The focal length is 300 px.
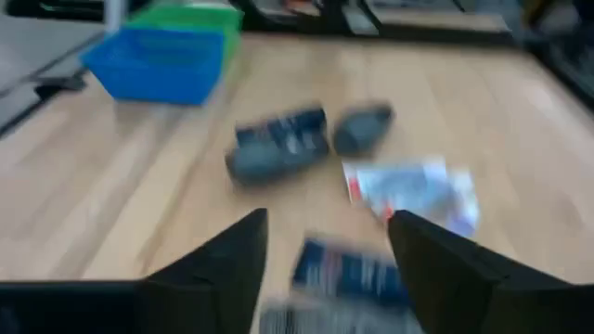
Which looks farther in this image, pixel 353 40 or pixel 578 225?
pixel 353 40

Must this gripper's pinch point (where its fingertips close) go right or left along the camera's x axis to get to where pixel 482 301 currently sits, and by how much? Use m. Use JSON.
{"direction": "right", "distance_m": 0.027}

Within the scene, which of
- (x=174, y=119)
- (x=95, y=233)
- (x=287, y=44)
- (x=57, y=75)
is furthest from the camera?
(x=287, y=44)

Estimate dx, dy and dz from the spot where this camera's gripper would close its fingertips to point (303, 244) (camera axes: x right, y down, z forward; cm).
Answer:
(-0.6, 4.3, 13.7)

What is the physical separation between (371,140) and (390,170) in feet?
0.120

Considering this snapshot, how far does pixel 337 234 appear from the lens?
0.835 ft

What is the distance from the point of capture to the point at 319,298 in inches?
8.42

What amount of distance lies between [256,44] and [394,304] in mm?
465

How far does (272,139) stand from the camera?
28.1cm

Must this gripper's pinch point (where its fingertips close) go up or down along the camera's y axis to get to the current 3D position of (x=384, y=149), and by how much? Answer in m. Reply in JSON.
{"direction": "up", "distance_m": 0.040}

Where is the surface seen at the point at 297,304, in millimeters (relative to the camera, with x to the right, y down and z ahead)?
(-1, 95, 210)

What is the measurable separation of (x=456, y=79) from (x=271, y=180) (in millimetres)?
347

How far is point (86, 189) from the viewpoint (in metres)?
0.281

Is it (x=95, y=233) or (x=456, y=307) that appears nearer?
(x=456, y=307)

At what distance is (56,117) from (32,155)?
6.8 cm

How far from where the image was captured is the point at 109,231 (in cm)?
24.7

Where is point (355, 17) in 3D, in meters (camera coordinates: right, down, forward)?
(0.106, -0.279, 0.549)

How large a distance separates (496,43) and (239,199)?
1.766 ft

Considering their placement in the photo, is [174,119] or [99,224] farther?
[174,119]

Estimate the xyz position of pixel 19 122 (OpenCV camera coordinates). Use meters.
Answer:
(-0.327, -0.054, 0.350)

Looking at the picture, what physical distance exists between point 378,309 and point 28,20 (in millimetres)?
755

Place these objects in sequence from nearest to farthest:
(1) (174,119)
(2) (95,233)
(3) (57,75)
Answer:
(2) (95,233)
(1) (174,119)
(3) (57,75)

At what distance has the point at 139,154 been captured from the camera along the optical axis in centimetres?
31.8

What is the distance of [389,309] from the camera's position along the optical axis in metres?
0.210

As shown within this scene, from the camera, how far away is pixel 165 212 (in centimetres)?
26.4

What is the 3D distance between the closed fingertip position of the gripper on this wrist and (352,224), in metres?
0.161

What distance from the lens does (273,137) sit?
285mm
